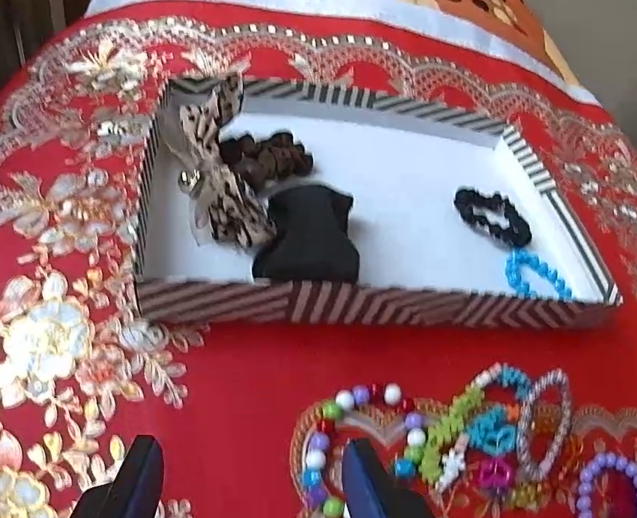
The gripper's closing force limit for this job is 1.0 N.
In three-dimensional space, how far apart are the red cloth at pixel (227, 360) and the striped tray at pixel (354, 308) (cm)? Answer: 7.3 cm
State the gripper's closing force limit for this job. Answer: 1.0 N
depth of the striped tray at pixel (354, 308)
Answer in cm. Answer: 24.6 cm
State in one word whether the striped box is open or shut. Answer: Open
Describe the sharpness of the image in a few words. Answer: Slightly soft and grainy
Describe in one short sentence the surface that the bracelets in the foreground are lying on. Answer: They are lying on a red cloth with ornate floral embroidery.
